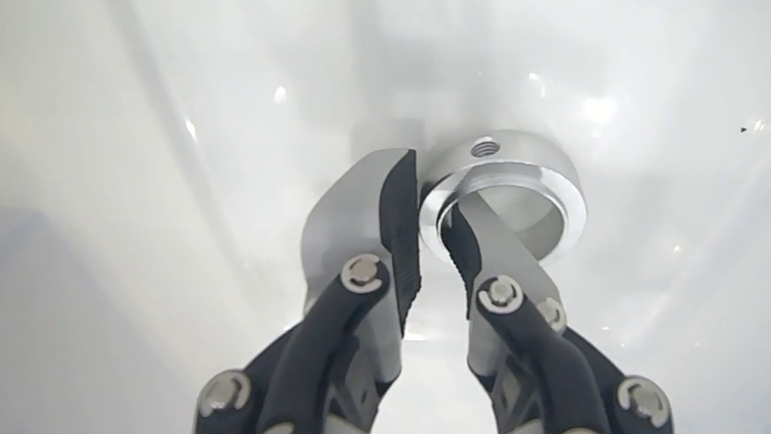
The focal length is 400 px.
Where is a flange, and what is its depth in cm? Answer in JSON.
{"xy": [522, 174], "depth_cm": 11.0}
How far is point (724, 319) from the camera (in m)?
0.171
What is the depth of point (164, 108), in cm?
11.2
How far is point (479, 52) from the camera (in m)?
0.098
